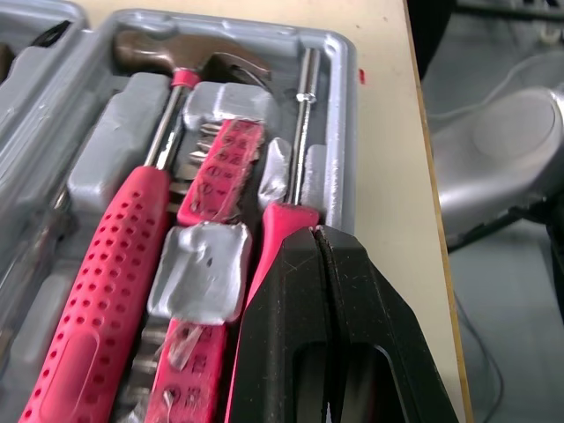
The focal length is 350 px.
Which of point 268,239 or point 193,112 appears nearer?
point 268,239

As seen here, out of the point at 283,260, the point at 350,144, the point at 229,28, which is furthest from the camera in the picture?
the point at 229,28

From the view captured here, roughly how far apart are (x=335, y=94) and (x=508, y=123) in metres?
0.206

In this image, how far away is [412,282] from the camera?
0.390 feet

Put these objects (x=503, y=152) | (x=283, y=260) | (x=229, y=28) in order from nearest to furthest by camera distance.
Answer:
(x=283, y=260) < (x=229, y=28) < (x=503, y=152)

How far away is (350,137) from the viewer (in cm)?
12.4

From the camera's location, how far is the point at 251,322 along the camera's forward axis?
0.063m

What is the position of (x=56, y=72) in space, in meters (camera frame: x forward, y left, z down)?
(0.130, 0.085, -0.051)

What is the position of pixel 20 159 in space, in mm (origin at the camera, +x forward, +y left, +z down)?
(112, 85, -16)

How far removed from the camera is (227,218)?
0.361 ft

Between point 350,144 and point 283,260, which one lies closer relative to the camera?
point 283,260

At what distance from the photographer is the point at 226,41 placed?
153 mm

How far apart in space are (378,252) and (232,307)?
0.187 ft

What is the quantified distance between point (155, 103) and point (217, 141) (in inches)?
1.23

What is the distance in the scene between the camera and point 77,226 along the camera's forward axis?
0.365 ft

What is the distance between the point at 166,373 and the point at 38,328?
1.59 inches

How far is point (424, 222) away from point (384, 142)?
40 millimetres

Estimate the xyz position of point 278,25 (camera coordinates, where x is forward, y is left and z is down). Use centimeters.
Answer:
(15.9, 0.1, -8.4)

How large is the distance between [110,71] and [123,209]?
73mm

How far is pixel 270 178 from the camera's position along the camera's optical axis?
118mm

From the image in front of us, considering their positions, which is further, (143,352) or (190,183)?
(190,183)

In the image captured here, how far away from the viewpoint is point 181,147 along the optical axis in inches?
5.07

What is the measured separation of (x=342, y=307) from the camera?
0.063 metres
